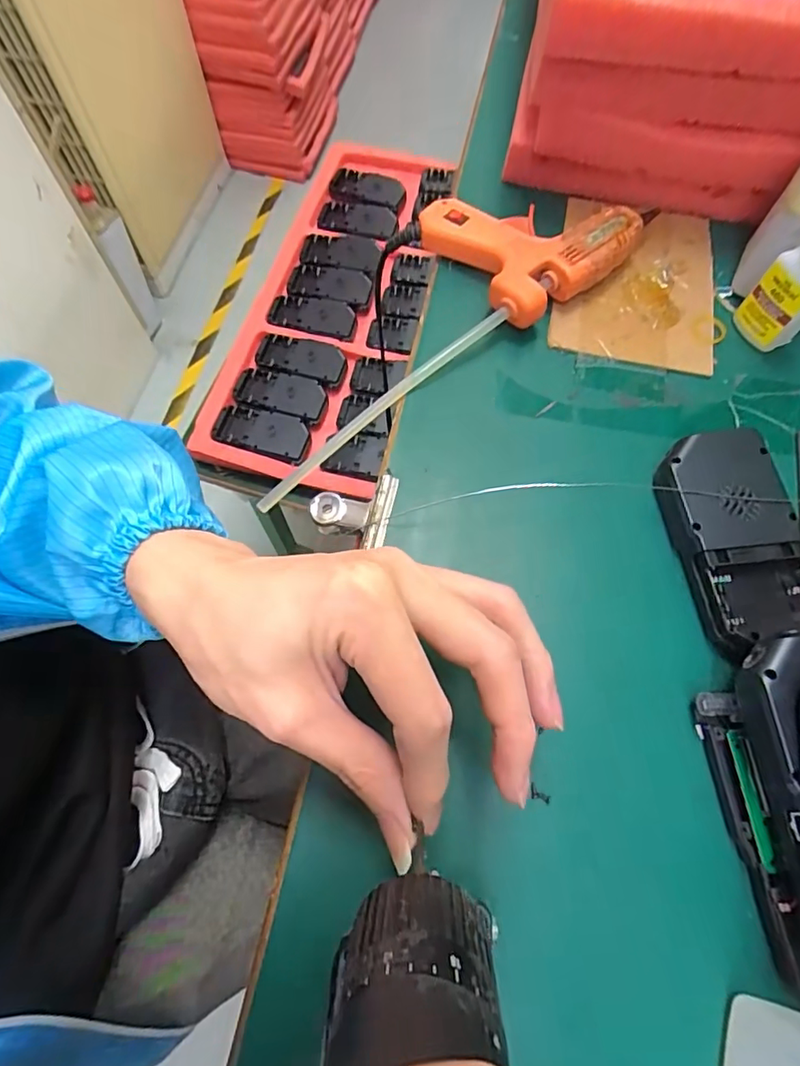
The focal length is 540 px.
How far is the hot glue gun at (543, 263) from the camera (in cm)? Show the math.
Endpoints: (418, 225), (641, 235)
Actual span: about 14.6 cm
Apparent span = sqrt((641 - 418)^2 + (235 - 225)^2) = 223 px
Depth = focal length * actual span / apparent span = 540 * 14.6 / 223 = 35.4 cm
